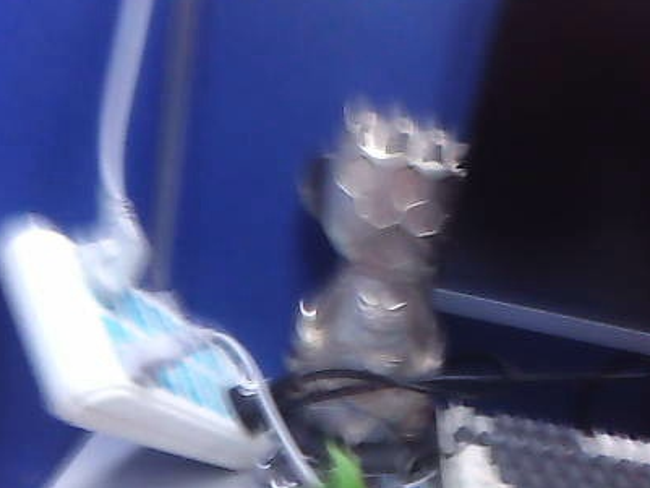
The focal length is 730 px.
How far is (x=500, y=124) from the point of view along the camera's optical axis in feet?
1.514

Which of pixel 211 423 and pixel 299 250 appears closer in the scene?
pixel 211 423

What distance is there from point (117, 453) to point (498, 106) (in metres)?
0.374

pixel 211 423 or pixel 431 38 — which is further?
pixel 431 38

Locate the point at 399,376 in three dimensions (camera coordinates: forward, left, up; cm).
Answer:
(56.2, -5.8, -10.3)

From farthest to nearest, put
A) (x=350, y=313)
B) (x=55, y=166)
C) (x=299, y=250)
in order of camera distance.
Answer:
(x=299, y=250) > (x=350, y=313) > (x=55, y=166)

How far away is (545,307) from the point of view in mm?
497

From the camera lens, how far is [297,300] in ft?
2.159

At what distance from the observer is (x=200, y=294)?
0.666m

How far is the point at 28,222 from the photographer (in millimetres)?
391

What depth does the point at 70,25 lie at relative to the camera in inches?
15.75

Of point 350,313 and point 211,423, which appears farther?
point 350,313

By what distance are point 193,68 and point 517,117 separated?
0.279 meters

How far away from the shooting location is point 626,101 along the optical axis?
0.453 metres

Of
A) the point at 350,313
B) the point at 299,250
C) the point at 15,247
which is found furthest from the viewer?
the point at 299,250

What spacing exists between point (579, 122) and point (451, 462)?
0.269m

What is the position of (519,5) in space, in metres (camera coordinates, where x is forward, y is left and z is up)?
(0.442, -0.115, 0.140)

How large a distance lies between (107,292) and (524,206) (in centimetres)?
26.4

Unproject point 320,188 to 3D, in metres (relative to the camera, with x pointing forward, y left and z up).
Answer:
(0.588, 0.004, 0.044)

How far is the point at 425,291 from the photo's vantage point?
0.556 meters

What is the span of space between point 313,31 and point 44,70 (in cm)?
25.9

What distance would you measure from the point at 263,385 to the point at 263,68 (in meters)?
0.252

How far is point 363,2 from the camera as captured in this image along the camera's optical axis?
0.579 m
